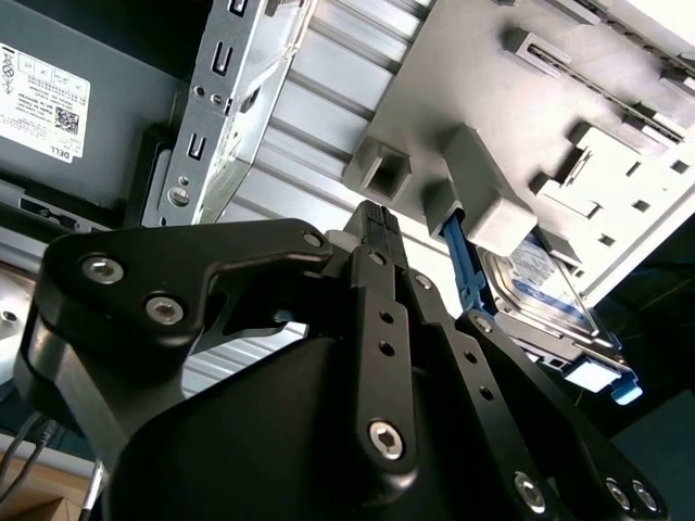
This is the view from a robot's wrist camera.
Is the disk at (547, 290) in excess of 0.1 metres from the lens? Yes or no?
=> yes
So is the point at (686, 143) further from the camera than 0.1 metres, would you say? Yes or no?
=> yes
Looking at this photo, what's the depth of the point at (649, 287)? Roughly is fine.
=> around 1.34 metres
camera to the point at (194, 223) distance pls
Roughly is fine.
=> around 0.21 metres
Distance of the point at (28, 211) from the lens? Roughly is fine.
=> around 0.21 metres
